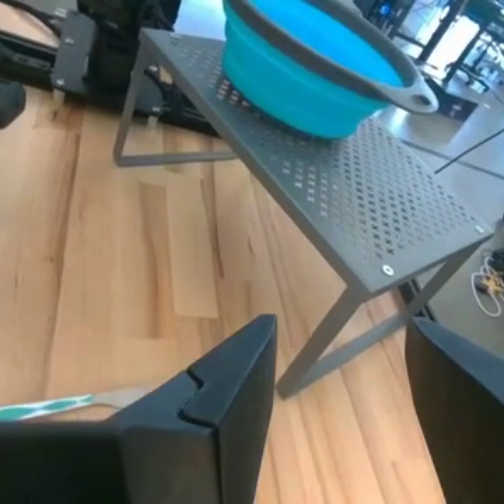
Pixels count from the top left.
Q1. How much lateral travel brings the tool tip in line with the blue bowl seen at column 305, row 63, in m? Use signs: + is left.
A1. +0.013

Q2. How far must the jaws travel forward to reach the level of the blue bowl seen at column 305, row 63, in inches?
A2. 10.1

